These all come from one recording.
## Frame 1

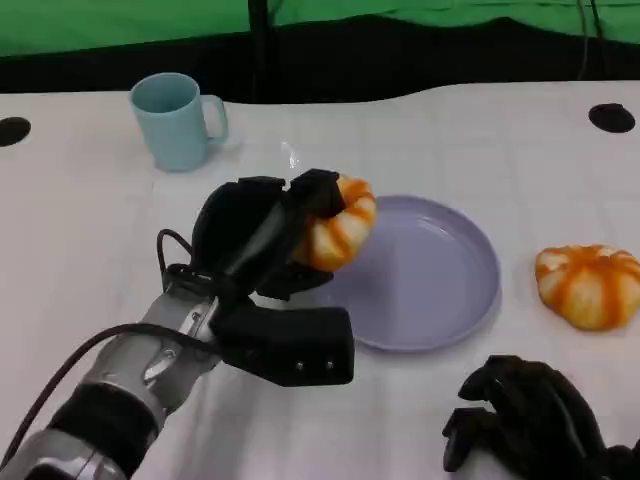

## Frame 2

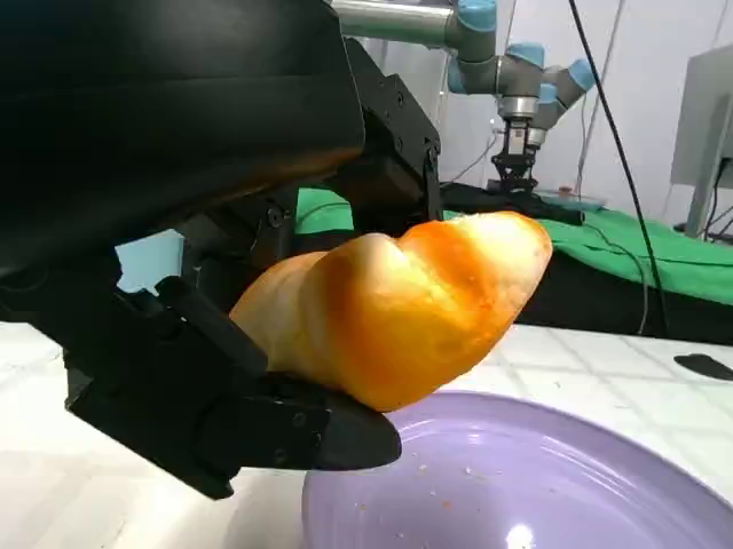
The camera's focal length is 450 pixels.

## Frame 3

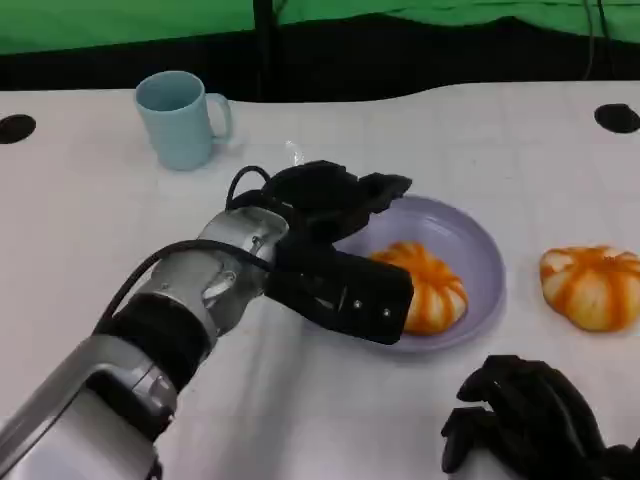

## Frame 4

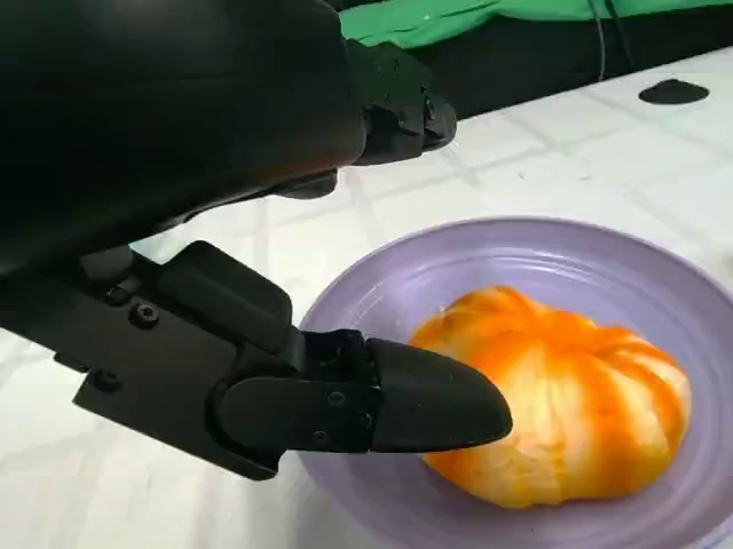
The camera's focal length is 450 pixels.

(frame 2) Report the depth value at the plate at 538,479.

9.6 in

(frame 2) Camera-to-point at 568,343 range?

19.1 in

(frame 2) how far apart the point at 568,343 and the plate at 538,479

10.7 in

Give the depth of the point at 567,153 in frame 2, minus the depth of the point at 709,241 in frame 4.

50.9 in

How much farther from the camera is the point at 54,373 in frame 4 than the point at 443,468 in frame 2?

1.6 in

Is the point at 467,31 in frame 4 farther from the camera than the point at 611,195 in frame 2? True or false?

false

